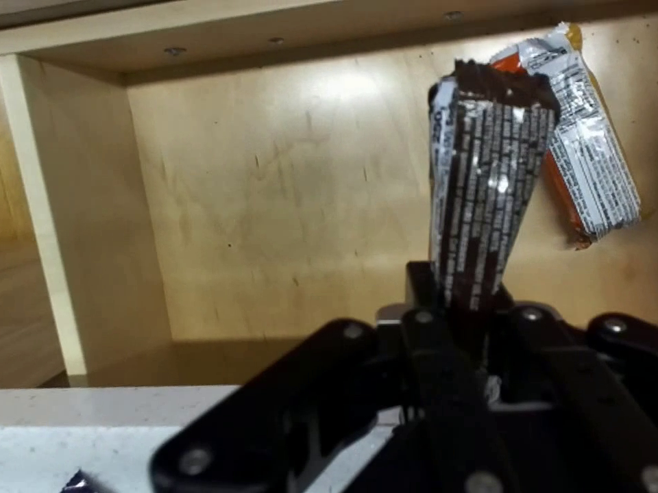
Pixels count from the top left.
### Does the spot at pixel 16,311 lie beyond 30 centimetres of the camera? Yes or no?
yes

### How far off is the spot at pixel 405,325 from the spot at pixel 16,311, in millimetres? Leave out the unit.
546

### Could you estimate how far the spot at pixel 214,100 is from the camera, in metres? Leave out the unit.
0.340

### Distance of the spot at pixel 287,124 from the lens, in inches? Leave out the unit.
13.1

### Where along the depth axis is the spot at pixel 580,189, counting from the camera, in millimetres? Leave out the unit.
276

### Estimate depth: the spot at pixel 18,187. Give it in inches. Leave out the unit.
48.0

